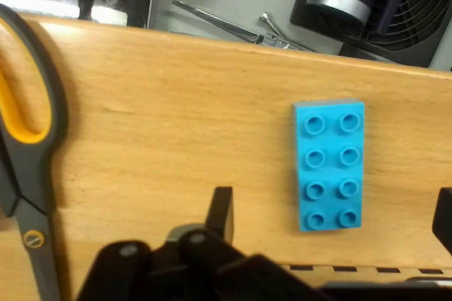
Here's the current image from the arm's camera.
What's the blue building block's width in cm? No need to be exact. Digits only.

4

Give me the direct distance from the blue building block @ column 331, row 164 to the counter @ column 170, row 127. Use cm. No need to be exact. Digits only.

9

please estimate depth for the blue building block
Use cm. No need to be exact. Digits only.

21

